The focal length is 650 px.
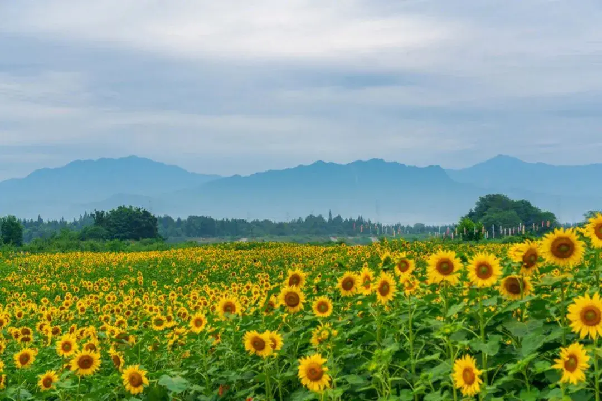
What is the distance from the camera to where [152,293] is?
1352 cm

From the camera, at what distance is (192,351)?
6.36 m

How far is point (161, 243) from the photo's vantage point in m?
40.8

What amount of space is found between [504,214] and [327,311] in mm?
70072

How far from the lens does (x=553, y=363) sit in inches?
175

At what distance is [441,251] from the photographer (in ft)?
15.7

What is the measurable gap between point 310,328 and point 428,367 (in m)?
1.16

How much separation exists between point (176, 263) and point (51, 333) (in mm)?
16184

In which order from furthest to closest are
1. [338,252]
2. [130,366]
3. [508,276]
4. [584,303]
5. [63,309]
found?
[338,252] → [63,309] → [130,366] → [508,276] → [584,303]

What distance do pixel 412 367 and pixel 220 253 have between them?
2283 cm

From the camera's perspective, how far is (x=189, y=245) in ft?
124

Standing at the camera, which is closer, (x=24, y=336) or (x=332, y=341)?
(x=332, y=341)

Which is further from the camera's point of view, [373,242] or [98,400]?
[373,242]

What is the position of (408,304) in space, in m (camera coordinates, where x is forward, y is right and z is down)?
(4.91, 0.81, 0.79)

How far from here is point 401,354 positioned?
16.2 ft

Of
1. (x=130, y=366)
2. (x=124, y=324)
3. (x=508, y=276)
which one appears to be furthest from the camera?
(x=124, y=324)

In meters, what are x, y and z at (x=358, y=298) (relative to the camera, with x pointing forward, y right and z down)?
(5.49, 0.48, 0.83)

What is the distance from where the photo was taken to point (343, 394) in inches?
204

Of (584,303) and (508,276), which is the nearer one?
(584,303)

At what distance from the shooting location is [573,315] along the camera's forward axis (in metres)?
3.66

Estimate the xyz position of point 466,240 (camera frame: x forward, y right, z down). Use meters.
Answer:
(36.41, 9.24, 2.26)

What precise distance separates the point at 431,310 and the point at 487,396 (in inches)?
39.7

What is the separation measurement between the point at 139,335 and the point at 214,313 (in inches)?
42.1
